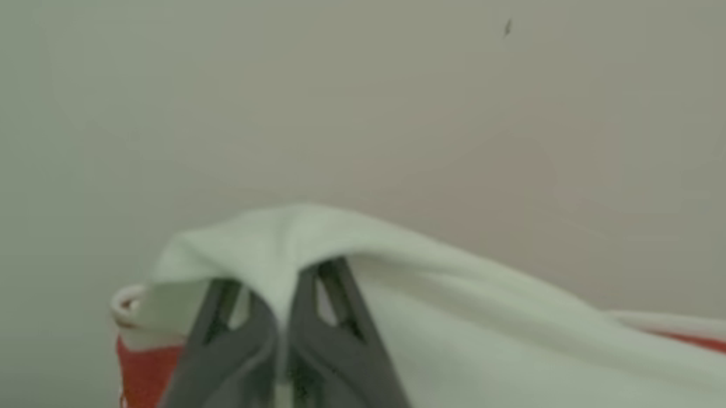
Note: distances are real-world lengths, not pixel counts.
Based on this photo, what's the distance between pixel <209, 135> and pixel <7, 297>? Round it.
16 centimeters.
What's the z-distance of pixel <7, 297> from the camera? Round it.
38 centimeters.
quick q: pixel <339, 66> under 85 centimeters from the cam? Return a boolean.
True
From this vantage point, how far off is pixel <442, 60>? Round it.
35 centimeters.
